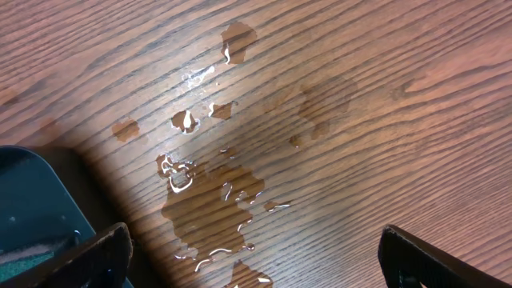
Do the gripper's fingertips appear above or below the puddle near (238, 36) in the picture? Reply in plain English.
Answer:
In the picture, the gripper's fingertips are below the puddle near (238, 36).
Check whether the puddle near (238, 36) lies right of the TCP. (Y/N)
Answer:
N
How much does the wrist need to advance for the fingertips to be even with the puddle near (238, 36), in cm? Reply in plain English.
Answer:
Moving straight along its axis, the tool tip reaches the level of the puddle near (238, 36) after 13.1 cm.
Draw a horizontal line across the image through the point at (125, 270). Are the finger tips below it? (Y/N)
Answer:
N.
